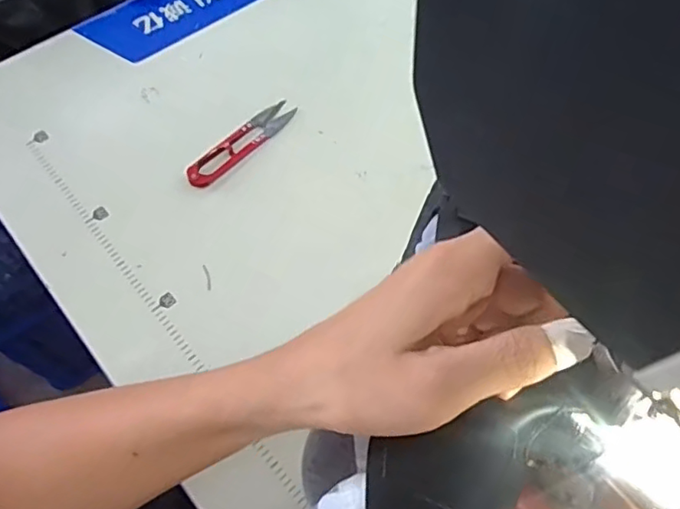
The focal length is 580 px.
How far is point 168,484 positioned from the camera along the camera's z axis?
0.970 feet

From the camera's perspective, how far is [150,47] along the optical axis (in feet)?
1.867

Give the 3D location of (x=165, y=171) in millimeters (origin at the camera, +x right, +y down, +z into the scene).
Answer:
(-152, -72, 511)

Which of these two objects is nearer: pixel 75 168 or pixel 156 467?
pixel 156 467

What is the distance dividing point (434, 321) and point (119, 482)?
182 millimetres

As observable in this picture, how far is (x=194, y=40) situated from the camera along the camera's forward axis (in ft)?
1.890

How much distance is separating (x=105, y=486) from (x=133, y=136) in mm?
327

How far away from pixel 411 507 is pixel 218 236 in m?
0.296

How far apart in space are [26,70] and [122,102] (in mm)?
100

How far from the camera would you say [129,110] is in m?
0.530

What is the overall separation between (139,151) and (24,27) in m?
0.207

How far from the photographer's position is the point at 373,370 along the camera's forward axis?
8.60 inches

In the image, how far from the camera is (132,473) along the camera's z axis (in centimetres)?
28.1

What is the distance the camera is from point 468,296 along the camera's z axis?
22.4cm

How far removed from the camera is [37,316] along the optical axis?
35.09 inches

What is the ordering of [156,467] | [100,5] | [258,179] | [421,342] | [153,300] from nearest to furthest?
[421,342], [156,467], [153,300], [258,179], [100,5]

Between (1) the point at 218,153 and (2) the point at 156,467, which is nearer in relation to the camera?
(2) the point at 156,467

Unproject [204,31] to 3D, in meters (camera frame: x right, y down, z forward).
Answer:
(-0.133, -0.219, 0.581)

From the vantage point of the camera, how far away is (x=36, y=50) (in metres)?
0.560

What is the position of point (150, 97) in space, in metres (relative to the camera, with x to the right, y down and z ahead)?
(-0.174, -0.144, 0.543)

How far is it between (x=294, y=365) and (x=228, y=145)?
0.323 m

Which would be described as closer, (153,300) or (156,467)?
(156,467)

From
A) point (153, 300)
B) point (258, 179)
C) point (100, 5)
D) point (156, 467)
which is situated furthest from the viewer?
point (100, 5)
